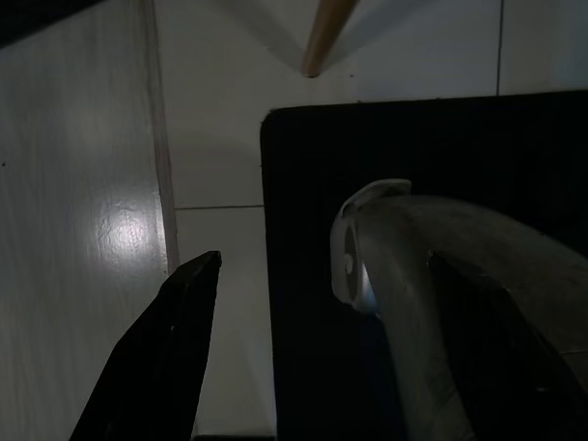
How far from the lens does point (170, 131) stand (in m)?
0.407

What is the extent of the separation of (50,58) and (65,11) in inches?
1.91

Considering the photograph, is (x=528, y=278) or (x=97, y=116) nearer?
(x=528, y=278)

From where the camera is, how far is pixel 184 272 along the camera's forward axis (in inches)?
3.61

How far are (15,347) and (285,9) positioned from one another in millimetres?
468

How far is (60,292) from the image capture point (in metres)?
0.435

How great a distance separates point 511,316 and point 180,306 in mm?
66

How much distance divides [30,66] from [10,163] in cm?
10.3

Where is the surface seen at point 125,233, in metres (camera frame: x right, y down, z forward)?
(-0.181, 0.013, 0.425)

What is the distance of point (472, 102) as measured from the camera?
394 millimetres

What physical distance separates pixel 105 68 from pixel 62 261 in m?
0.211

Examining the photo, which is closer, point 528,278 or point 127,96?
point 528,278

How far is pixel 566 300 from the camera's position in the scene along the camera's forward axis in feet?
0.354

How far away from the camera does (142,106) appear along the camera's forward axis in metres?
0.404

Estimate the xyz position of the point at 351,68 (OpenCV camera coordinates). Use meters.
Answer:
(0.058, -0.152, 0.388)

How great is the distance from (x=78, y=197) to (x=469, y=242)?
0.409 meters

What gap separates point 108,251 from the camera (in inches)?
16.83

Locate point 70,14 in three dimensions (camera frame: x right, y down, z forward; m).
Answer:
(-0.222, -0.205, 0.392)

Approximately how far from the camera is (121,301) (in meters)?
0.433

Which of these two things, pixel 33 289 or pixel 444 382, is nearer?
pixel 444 382

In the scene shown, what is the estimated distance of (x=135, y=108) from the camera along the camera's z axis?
40.4 centimetres
